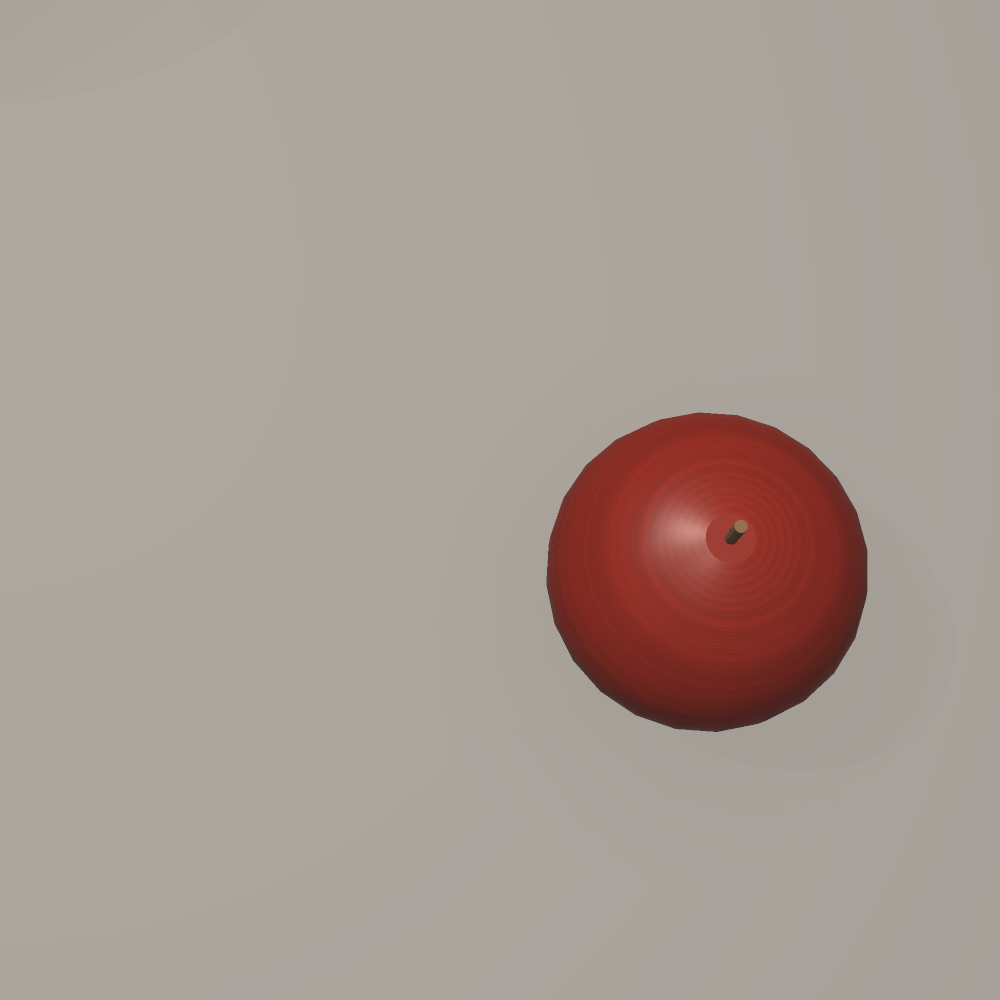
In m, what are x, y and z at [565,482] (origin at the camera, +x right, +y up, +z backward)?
(0.016, 0.004, -0.318)

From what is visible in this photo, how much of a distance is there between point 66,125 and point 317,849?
0.202 metres

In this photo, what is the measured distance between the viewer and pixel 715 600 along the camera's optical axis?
247 mm

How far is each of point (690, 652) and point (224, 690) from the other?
11.8cm

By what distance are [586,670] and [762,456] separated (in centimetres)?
5.9

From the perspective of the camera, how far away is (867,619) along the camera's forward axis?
0.310 meters

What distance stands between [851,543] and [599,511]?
0.052 meters

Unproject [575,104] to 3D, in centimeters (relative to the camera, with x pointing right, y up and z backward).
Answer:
(2.0, 10.7, -34.5)

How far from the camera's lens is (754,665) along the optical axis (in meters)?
0.250

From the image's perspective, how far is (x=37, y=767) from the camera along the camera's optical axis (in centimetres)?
29.9

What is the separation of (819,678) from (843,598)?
0.018m

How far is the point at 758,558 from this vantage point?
9.76 inches

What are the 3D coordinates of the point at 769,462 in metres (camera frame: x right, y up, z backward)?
(0.055, 0.008, -0.257)

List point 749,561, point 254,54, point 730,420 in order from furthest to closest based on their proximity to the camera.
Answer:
point 254,54
point 730,420
point 749,561

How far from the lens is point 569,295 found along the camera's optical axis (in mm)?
330

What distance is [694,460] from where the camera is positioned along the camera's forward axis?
0.256 meters

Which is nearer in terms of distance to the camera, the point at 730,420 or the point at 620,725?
the point at 730,420

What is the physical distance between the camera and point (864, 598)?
0.265 meters

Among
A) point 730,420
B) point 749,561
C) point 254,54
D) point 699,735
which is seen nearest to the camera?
point 749,561

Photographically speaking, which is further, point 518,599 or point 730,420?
point 518,599

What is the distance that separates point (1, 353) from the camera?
1.066 feet

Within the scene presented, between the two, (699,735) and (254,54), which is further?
(254,54)

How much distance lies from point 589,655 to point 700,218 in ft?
0.437
